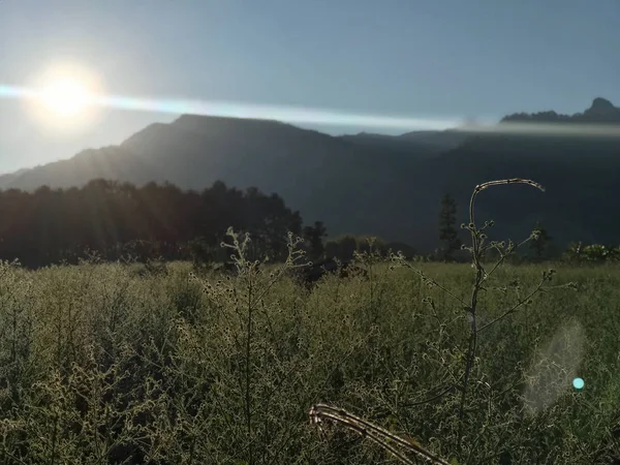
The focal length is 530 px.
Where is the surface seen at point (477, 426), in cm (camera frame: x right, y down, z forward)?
(83, 95, 263)

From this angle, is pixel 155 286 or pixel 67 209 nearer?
pixel 155 286

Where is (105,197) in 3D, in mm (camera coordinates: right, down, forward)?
(-16098, -2730, 42188)

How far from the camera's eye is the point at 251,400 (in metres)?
2.91

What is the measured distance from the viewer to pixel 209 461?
2545mm

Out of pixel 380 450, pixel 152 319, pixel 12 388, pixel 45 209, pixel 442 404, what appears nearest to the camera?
pixel 380 450

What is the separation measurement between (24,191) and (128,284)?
139 ft

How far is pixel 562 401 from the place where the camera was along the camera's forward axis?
285cm

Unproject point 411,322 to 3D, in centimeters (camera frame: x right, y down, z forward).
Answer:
(100, 88, 523)

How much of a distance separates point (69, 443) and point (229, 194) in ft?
168

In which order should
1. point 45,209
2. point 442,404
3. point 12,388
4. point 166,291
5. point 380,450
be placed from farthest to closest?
point 45,209, point 166,291, point 12,388, point 442,404, point 380,450

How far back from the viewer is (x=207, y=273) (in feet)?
34.9

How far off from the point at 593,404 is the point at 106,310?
14.9 ft

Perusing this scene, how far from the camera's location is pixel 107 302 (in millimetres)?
5805

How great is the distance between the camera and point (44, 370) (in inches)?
162

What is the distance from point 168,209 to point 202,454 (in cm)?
4315

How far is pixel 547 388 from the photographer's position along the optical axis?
2.95 metres

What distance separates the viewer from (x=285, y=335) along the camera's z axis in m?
3.31

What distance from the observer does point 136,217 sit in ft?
137

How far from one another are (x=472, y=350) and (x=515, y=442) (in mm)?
1060

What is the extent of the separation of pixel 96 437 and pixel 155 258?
1277cm

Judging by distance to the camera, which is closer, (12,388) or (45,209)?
(12,388)

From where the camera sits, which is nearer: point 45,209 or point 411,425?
point 411,425
